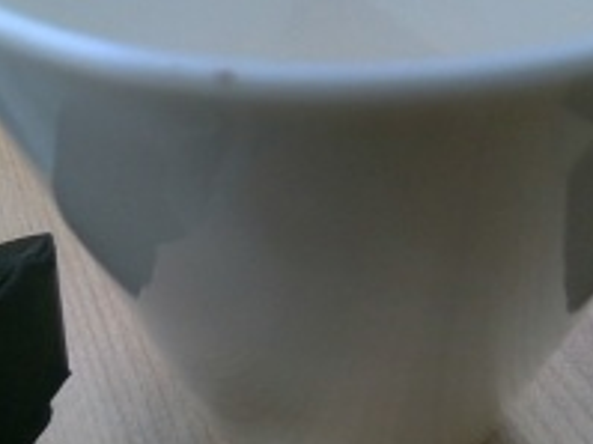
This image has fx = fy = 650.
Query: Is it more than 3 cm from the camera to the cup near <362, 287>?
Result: yes
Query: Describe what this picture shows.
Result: A blurry close-up of a pale, tapered container with a rounded rim on a light wood-grain surface, with a dark object at the left edge.
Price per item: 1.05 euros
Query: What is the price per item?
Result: 1.05 euros
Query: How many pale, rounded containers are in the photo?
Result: There is one pale, rounded container.
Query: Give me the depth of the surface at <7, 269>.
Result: 7.4 cm
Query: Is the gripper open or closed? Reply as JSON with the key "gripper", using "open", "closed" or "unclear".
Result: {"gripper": "unclear"}
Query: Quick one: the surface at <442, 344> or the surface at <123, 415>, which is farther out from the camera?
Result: the surface at <123, 415>
